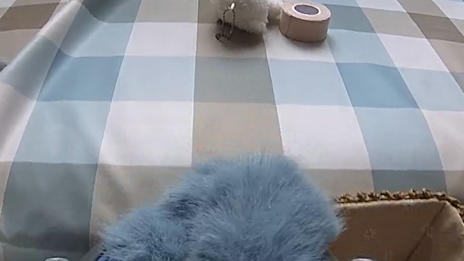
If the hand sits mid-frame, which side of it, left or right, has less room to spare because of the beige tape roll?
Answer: right
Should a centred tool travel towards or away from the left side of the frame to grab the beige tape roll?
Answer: away from
